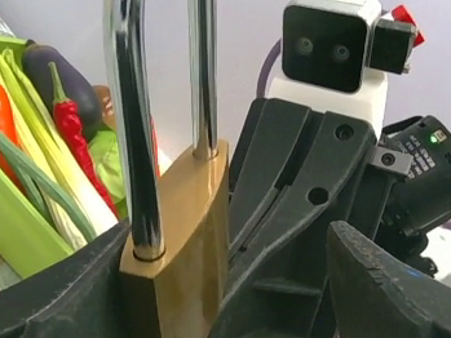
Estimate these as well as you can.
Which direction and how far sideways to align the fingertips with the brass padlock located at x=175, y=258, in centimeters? Left by 1.3 centimeters.
